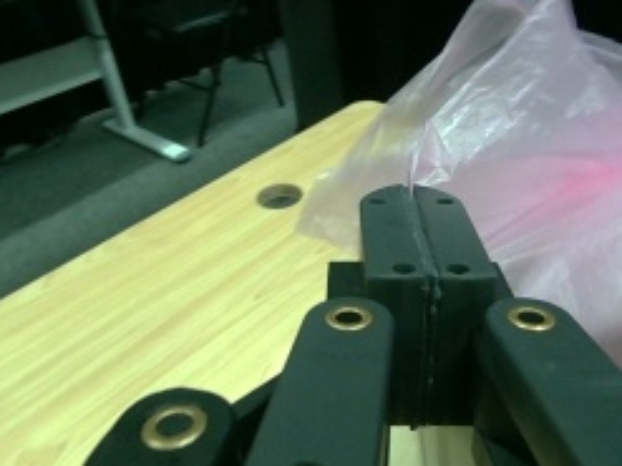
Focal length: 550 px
pixel column 44, row 449 depth - 379 millimeters
Euclidean distance pixel column 74, row 338 to pixel column 280, row 64 - 2247 millimeters
camera depth of pixel column 278, row 192 - 603 millimeters
depth at pixel column 74, row 338 - 458 millimeters
camera depth of pixel column 192, row 404 - 64 millimeters
